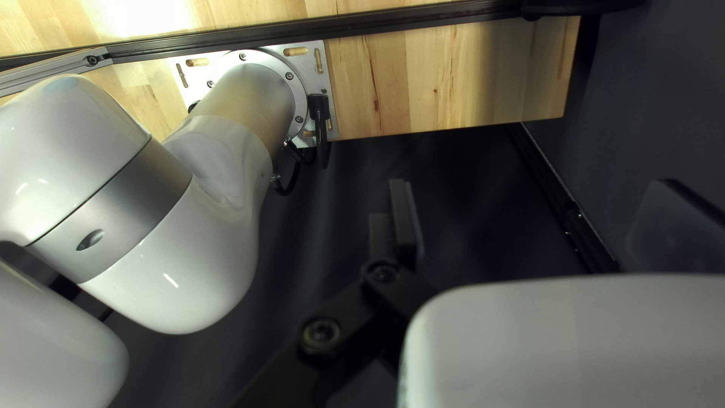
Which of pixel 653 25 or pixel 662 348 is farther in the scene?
pixel 653 25

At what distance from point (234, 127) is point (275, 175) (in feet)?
0.695

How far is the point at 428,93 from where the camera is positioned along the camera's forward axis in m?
0.494

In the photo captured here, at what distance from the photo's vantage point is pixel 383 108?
1.664ft

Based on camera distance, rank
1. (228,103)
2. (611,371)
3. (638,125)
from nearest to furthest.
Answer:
(611,371) → (228,103) → (638,125)

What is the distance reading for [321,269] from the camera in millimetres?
666

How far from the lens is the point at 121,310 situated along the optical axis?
0.854ft

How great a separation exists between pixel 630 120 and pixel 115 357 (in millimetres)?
578

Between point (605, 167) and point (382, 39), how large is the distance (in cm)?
35.7

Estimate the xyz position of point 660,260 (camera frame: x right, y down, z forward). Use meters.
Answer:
(0.100, 0.020, 0.133)

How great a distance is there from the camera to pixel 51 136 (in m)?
0.209

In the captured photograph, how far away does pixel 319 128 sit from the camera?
0.509m

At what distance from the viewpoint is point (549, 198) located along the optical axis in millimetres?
699

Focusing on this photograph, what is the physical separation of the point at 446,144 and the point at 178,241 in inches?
28.32

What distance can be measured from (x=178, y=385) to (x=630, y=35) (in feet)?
2.396

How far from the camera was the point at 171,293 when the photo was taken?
10.18 inches

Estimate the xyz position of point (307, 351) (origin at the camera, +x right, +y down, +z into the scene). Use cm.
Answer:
(-1.2, 3.4, 9.0)

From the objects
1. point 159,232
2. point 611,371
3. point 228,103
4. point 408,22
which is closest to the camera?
point 611,371

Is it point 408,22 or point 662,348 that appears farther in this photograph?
point 408,22

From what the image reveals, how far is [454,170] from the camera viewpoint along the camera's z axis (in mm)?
809

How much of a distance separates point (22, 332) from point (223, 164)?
0.523 ft

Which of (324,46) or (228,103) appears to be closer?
(228,103)

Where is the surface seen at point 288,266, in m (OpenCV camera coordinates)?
(-0.120, 0.110, 0.678)
